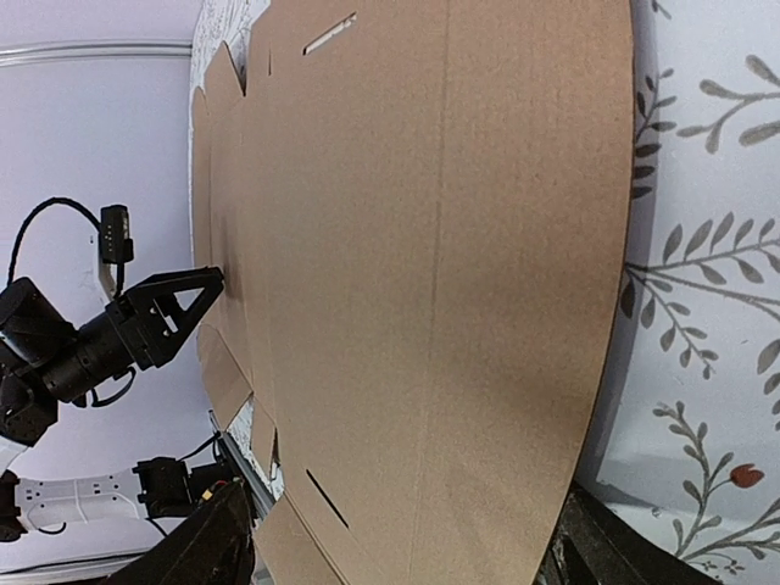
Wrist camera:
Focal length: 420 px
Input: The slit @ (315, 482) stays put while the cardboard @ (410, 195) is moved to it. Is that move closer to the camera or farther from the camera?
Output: farther
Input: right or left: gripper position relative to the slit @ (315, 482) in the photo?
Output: right
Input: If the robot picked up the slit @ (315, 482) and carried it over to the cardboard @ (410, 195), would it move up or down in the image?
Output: up
